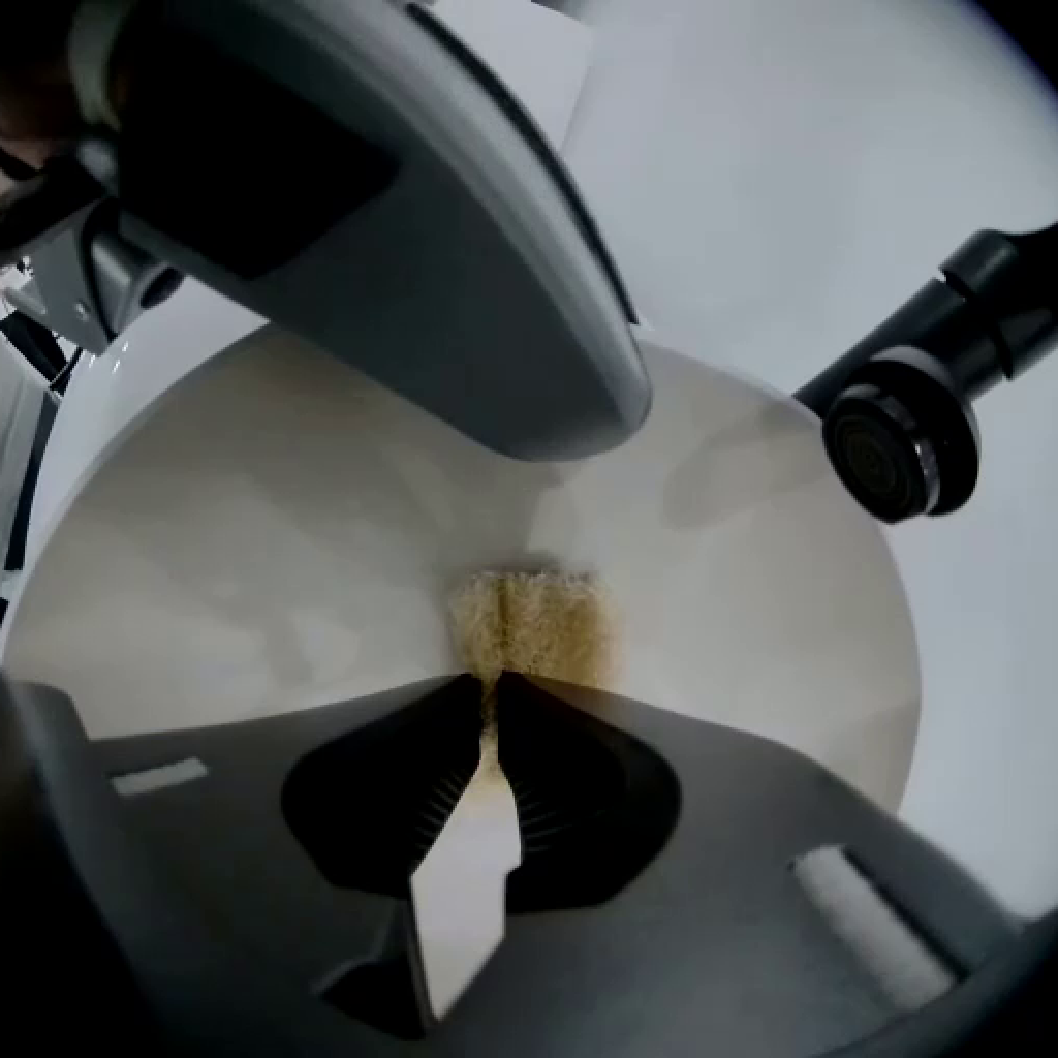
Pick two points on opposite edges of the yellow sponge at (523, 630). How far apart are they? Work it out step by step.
Actual size ≈ 5.4 cm
Opposite edges: (453, 643), (606, 617)
Apparent size = √((606 − 453)² + (643 − 617)²) = 155 px
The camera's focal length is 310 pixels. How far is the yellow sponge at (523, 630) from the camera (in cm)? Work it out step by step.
Depth = focal length × actual size / apparent size = 310 × 5.4 / 155 = 10.8 cm
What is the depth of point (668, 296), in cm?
15.8
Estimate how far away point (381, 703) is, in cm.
6.4
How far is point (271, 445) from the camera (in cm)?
9.0
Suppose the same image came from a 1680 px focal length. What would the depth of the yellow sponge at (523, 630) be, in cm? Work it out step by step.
Depth = focal length × actual size / apparent size = 1680 × 5.4 / 155 = 58.5 cm
